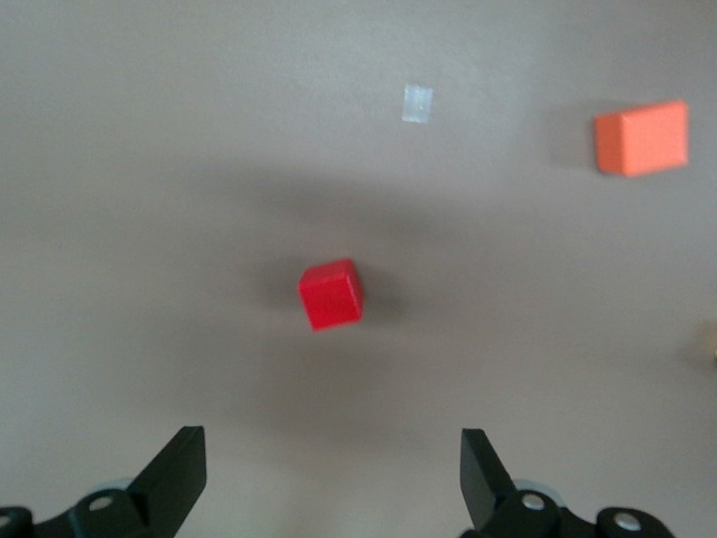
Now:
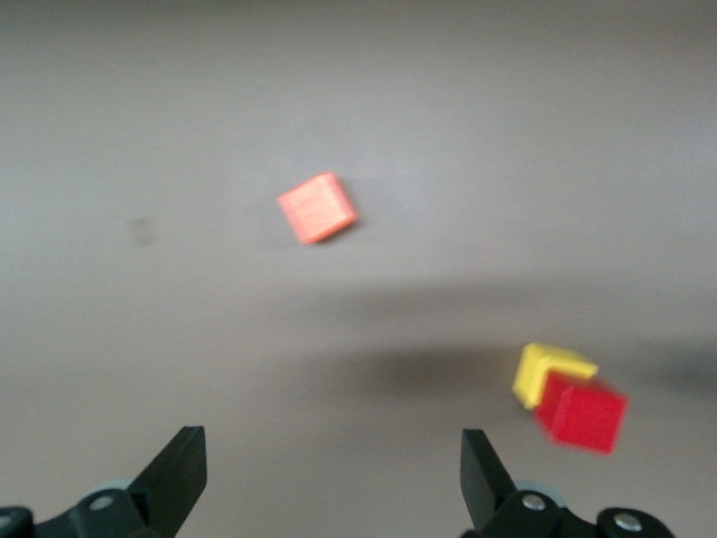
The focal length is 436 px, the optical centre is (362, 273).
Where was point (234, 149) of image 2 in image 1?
[560, 33]
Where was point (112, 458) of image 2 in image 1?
[307, 330]
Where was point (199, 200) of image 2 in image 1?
[498, 82]
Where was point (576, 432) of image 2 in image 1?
out of view
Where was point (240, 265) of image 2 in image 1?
[514, 167]
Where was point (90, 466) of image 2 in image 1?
[281, 332]
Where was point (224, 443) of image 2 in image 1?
[428, 340]
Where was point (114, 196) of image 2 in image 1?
[401, 48]
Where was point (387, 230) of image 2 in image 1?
[679, 173]
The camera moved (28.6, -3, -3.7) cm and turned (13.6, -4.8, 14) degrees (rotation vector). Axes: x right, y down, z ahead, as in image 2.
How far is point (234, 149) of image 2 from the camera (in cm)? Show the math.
Match in image 1: (560, 33)
Lens distortion: small
Corrected for the turn = (560, 33) rotated by (-13.6, 4.8, -14) degrees = (533, 107)
Disparity in x = 533 − 234 = 299 px
Pixels from centre = 533 − 362 = 171 px
Depth = (focal length × move right − pixels from centre × move ahead) ÷ disparity = (436 × 28.6 − 171 × (-3.7)) ÷ 299 = (12469.6 − (-632.7)) ÷ 299 = 13102.3 ÷ 299 = 43.8 cm
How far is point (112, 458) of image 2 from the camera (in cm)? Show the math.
Match in image 1: (307, 330)
Lens distortion: small
Corrected for the turn = (307, 330) rotated by (-13.6, 4.8, -14) degrees = (371, 447)
Disparity in x = 371 − 112 = 259 px
Pixels from centre = 371 − 362 = 9 px
Depth = (focal length × move right − pixels from centre × move ahead) ÷ disparity = (436 × 28.6 − 9 × (-3.7)) ÷ 259 = (12469.6 − (-33.3)) ÷ 259 = 12502.9 ÷ 259 = 48.3 cm
